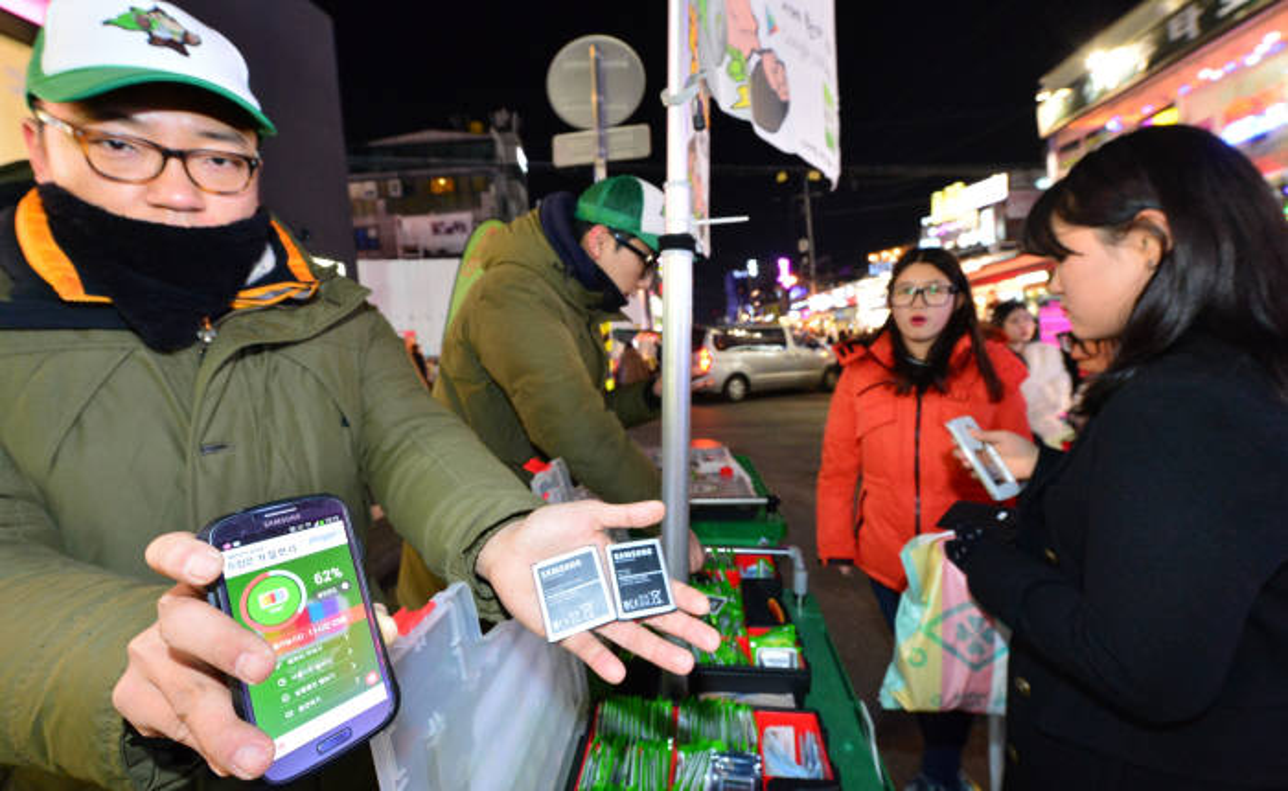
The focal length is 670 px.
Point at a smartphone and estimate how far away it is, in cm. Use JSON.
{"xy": [304, 631], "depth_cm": 33.2}
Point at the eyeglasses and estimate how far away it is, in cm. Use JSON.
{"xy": [155, 159], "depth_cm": 44.8}
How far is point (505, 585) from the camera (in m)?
0.411
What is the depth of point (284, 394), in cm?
46.6
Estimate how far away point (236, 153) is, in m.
0.474
